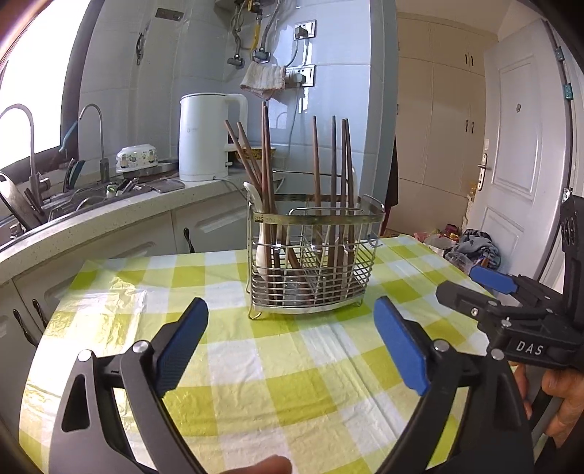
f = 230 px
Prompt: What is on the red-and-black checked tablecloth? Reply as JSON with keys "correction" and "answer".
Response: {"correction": "The tablecloth is yellow-green and white, not red and black.", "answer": "A metal wire rack holding utensils"}

Prompt: Does the camera see the point at (263,252) at a greater distance than the kitchen counter at (120,215)?
Response: no

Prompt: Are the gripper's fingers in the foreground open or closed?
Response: Open

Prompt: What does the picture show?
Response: A gripper with blue-padded fingers faces a wire rack of utensils on a checked tablecloth in a kitchen, with another gripper and part of a hand at the right.

